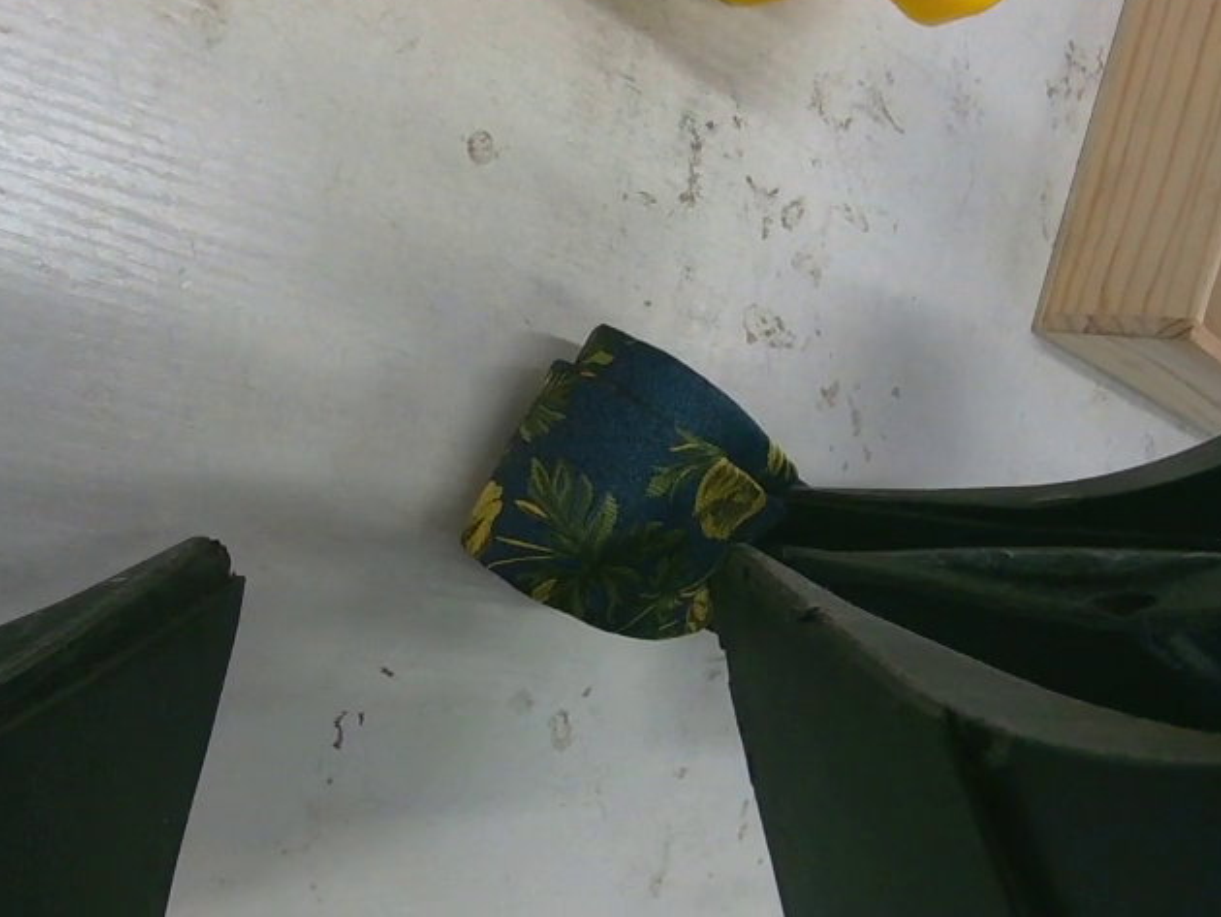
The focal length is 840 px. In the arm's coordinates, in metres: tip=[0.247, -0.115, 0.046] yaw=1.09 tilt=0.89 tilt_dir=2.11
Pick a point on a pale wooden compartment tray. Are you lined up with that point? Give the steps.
Pale wooden compartment tray: pixel (1185, 295)
Spot straight below the gripper: (379, 514)
Gap right in the picture: about 0.261 m
Gap up in the picture: about 0.051 m
Picture right, in the arm's axes = (cos(yaw), sin(yaw)) = (cos(1.09), sin(1.09)) = (0.462, 0.887)
Picture up, in the arm's axes = (-sin(yaw), cos(yaw)) = (-0.887, 0.462)
Move = gap right * picture right + gap up * picture up = 0.261 * (0.462, 0.887) + 0.051 * (-0.887, 0.462) = (0.075, 0.255) m
Goal = tip + move = (0.247, -0.115) + (0.075, 0.255) = (0.322, 0.140) m
Distance to move = sqrt(0.075^2 + 0.255^2) = 0.266 m
Lined up (within 0.02 m)? 0.266 >= 0.02, so no
